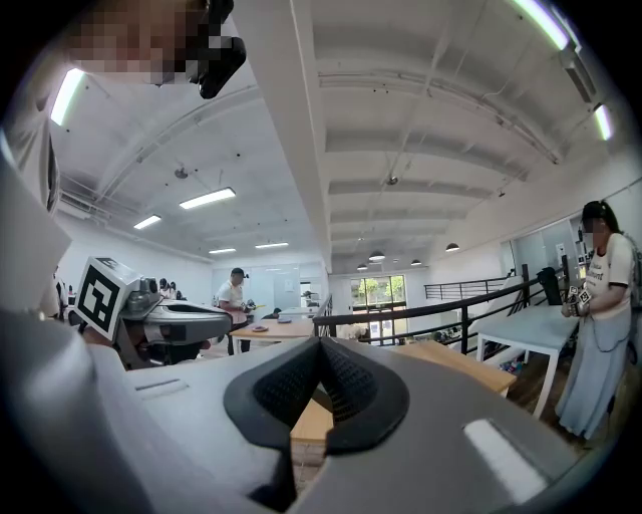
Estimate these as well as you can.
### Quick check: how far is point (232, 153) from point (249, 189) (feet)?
3.8

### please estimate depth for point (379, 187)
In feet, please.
11.8

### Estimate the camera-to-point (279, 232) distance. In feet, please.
19.7

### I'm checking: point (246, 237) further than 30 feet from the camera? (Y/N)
N

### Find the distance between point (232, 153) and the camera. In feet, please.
7.3

